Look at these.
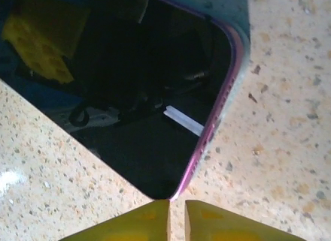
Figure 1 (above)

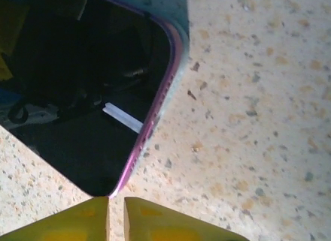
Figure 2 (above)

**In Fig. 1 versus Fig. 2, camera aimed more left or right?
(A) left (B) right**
A

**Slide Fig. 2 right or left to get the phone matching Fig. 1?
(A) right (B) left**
A

